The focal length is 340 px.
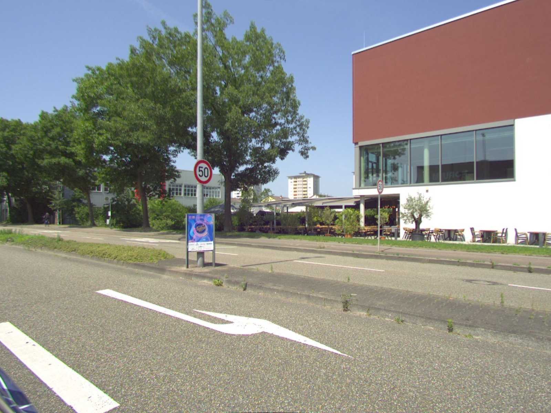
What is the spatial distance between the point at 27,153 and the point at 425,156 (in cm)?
3855

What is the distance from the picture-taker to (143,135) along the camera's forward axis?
22.7m

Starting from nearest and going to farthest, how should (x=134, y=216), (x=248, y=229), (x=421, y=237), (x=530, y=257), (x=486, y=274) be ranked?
(x=486, y=274) → (x=530, y=257) → (x=421, y=237) → (x=248, y=229) → (x=134, y=216)

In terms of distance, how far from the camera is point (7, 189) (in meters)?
56.0

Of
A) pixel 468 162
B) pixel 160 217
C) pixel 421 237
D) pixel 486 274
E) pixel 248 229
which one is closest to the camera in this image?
pixel 486 274

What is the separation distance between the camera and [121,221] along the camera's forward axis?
147 feet

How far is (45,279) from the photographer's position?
7654 millimetres

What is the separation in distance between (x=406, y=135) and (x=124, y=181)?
2522 centimetres

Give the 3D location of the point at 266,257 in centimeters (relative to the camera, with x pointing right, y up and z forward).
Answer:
(-33, -189, 1293)

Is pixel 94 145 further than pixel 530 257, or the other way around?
pixel 94 145

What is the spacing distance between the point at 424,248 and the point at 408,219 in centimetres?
509

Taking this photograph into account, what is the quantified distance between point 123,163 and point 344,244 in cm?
2340

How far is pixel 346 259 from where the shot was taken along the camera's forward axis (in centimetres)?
1346

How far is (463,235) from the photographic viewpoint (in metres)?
22.0

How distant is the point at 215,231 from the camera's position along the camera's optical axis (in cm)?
822

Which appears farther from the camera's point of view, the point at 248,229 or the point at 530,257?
the point at 248,229

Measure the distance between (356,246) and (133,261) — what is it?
10.8m

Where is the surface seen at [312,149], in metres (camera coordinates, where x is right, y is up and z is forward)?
(2.55, 3.81, 23.54)

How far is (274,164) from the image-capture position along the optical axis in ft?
79.0

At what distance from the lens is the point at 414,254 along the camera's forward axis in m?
13.7

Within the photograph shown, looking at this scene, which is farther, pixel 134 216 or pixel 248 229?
pixel 134 216

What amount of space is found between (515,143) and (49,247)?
24.5 m

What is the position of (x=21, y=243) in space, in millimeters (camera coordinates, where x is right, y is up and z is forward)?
(-11135, -1569, 14910)
